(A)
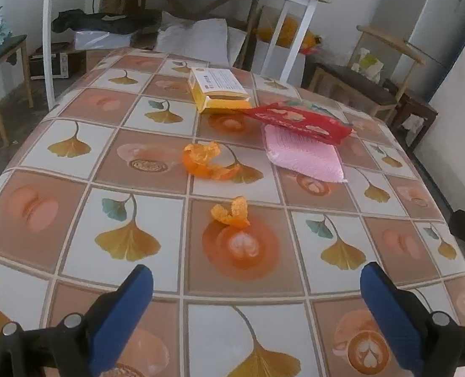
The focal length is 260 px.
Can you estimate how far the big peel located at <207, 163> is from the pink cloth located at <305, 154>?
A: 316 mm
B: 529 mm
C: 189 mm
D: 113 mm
D
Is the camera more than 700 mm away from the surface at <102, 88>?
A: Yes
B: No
B
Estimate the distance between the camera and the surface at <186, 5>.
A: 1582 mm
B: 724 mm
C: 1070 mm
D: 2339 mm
A
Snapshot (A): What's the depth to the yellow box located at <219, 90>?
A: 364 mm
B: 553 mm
A
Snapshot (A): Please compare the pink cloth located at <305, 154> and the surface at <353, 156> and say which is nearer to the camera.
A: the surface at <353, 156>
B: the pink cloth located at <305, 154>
B
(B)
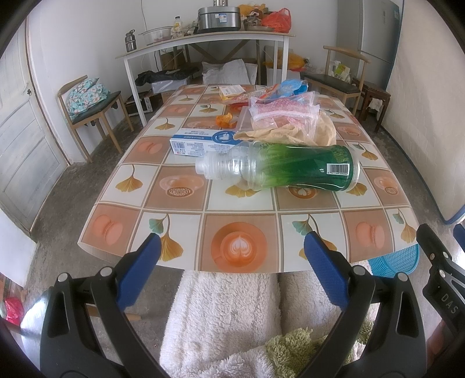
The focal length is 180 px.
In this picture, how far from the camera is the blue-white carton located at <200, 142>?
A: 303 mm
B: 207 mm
A
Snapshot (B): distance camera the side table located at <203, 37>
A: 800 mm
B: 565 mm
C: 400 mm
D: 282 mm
A
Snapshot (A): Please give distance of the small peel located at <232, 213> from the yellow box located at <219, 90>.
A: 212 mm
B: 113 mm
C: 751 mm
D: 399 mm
A
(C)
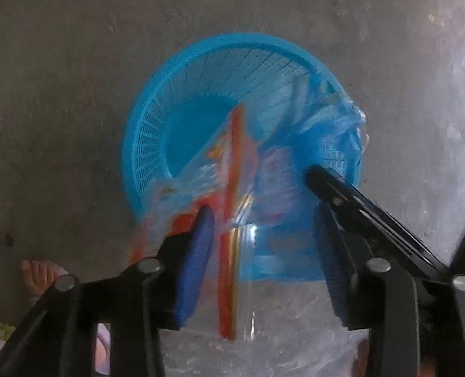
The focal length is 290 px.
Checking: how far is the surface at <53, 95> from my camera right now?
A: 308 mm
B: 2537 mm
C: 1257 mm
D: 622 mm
A
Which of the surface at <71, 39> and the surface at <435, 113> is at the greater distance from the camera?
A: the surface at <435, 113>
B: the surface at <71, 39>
A
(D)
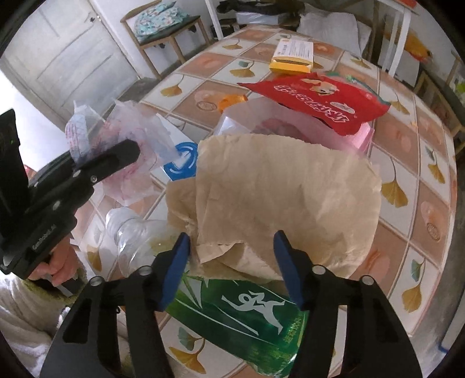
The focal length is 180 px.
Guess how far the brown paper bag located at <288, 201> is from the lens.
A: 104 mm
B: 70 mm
A
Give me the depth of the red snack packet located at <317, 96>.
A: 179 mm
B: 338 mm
A
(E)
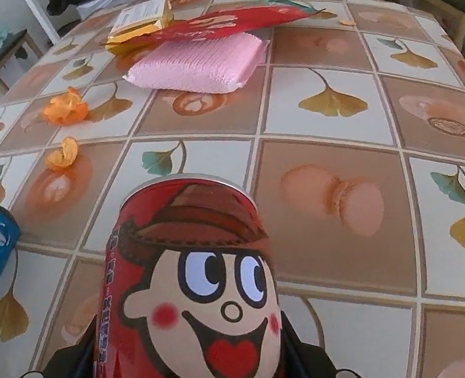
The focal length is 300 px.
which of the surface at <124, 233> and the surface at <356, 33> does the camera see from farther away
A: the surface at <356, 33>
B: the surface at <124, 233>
A
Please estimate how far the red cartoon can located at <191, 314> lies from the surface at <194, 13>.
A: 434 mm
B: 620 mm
A
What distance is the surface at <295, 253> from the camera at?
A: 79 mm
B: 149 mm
B
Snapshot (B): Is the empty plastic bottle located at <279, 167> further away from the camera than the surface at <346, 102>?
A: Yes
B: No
B
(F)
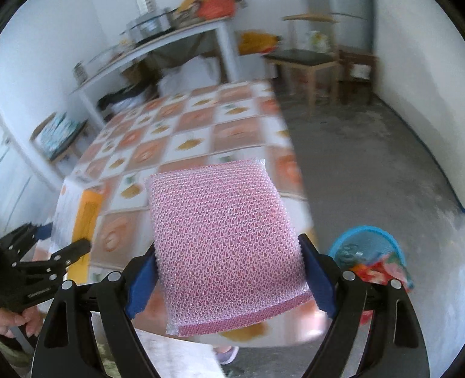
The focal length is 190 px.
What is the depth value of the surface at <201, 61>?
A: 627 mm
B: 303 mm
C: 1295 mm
C
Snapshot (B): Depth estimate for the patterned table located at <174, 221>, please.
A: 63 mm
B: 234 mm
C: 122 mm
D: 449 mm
B
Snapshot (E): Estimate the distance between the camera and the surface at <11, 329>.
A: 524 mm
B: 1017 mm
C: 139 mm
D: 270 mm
C
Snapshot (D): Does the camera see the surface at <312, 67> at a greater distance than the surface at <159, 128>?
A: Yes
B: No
A
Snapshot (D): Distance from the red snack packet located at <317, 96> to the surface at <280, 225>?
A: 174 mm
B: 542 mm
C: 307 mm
A
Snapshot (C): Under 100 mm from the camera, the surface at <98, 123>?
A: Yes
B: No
B
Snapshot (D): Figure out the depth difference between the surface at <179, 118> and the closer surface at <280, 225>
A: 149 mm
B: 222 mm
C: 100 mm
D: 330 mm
A
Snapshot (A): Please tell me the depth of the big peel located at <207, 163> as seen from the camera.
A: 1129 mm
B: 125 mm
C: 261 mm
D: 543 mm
C
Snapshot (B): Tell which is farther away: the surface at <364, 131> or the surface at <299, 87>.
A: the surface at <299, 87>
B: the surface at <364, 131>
B
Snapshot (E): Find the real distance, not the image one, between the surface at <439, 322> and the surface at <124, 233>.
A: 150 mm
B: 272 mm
A
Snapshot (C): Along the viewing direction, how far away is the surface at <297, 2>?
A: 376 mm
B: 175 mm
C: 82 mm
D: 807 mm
A
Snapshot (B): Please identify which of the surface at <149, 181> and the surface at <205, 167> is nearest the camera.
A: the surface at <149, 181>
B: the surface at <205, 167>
B
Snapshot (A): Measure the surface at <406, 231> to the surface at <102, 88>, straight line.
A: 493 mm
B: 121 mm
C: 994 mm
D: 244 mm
A
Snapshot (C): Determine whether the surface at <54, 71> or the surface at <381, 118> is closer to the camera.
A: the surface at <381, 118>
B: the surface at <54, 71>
B
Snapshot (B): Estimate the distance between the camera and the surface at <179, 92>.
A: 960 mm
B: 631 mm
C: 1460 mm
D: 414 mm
B
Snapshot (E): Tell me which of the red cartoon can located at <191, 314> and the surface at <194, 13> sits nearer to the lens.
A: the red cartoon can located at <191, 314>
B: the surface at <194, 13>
A
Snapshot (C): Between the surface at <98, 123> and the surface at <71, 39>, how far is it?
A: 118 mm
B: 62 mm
A
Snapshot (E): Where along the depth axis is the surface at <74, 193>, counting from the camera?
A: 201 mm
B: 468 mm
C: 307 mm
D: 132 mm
A
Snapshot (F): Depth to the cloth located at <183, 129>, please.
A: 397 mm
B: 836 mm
A
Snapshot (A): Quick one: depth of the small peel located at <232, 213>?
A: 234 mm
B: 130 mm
A
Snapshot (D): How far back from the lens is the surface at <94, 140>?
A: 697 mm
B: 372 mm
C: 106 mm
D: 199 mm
C
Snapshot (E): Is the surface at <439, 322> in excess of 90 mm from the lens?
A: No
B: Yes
B
